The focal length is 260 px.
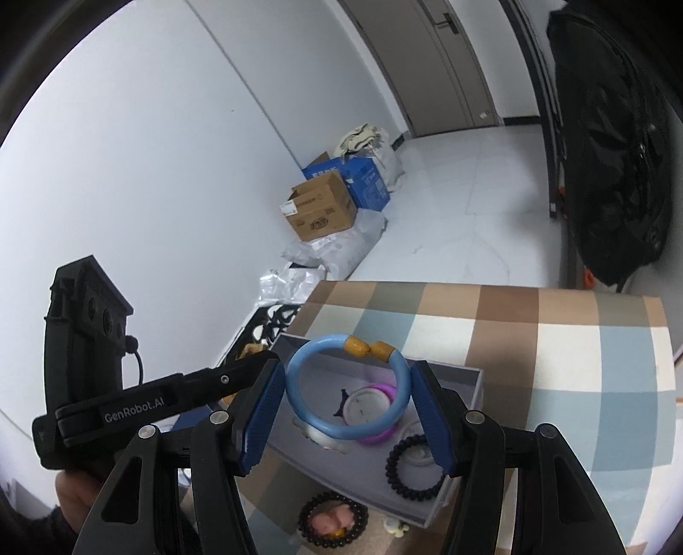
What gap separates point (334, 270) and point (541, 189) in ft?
3.358

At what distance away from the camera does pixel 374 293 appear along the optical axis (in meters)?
0.315

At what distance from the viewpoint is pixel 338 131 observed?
142.8 centimetres

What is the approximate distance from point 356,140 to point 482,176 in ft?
2.272

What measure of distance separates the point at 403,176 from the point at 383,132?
32.0 cm

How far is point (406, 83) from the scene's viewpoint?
1.673 m

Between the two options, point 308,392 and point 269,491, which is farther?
point 308,392

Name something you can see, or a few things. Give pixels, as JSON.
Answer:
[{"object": "pink charm", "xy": [333, 525]}]

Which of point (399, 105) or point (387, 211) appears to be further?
point (399, 105)

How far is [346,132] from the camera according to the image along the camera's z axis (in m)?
1.486

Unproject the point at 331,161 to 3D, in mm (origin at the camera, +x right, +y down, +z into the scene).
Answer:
(-83, -639, 1126)

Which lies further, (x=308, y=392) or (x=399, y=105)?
(x=399, y=105)

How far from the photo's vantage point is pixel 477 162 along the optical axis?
1.296 meters

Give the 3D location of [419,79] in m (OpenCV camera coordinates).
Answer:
(0.596, -1.823, 1.593)

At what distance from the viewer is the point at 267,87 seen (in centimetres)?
97.5

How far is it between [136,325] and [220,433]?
94.8cm

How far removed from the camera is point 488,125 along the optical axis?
1644mm

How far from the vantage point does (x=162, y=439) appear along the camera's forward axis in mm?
60
